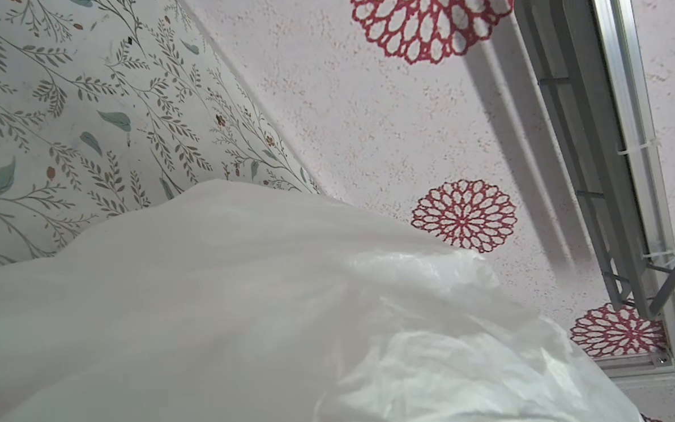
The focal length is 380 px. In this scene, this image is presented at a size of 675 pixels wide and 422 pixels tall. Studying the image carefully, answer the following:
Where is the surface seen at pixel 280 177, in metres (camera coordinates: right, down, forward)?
(-0.087, -0.045, 0.550)

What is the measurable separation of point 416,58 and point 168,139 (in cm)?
33.5

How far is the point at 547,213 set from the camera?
641mm

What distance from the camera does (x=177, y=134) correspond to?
0.413m

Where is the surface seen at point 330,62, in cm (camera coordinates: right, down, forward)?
(-1.4, -19.4, 54.9)

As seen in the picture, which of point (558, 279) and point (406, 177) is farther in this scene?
point (558, 279)

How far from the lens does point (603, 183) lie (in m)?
0.445

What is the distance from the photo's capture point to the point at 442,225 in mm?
697

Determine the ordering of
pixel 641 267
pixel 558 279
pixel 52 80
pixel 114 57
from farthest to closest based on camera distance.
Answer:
pixel 558 279 → pixel 641 267 → pixel 114 57 → pixel 52 80

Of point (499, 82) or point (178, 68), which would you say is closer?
point (178, 68)

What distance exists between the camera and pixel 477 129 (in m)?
0.578

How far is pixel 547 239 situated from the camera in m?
0.672

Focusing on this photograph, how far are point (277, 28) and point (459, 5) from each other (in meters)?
0.233

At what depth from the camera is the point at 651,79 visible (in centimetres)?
48.9

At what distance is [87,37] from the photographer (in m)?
0.358

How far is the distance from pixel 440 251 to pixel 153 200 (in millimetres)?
295

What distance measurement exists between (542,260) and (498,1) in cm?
42.4

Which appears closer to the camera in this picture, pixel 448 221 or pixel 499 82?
pixel 499 82

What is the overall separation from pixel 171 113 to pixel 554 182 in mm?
547

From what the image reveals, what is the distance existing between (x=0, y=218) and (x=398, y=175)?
0.523 metres

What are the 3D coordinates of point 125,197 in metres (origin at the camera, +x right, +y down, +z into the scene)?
(-0.196, -0.011, 0.338)

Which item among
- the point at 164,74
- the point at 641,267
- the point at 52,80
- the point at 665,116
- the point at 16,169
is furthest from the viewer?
the point at 641,267

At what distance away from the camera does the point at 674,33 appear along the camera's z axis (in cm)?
45.6
